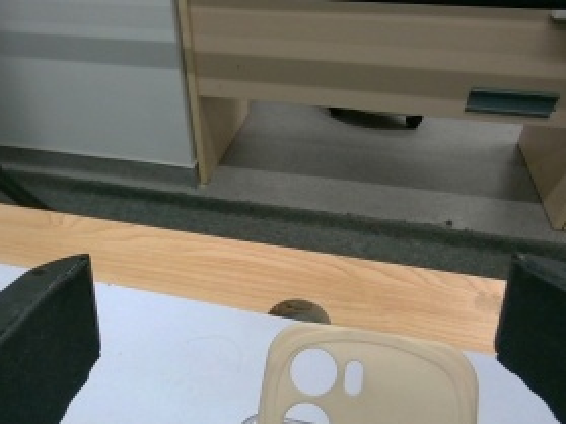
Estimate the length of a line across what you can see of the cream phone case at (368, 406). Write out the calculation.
Physical span ≈ 8.1 cm
Endpoints: (260, 403), (475, 410)
Apparent span = √((475 − 260)² + (410 − 403)²) = 215 px
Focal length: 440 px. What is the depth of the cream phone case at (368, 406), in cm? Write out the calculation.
Distance from the camera = focal length × physical span / apparent span = 440 × 8.1 / 215 = 16.6 cm
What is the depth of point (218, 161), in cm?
166.9
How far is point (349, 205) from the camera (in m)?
1.481
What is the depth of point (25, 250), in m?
0.408
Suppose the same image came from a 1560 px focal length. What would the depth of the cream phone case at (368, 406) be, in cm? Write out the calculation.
Distance from the camera = focal length × physical span / apparent span = 1560 × 8.1 / 215 = 58.8 cm
